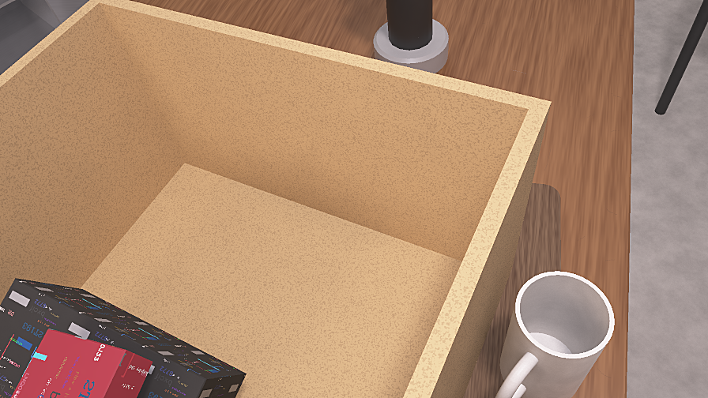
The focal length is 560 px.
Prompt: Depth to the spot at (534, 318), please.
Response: The spot at (534, 318) sits about 474 mm away.

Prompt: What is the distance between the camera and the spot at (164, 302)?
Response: The spot at (164, 302) sits about 556 mm away.

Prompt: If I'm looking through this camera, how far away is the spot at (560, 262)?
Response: Looks like 540 mm.

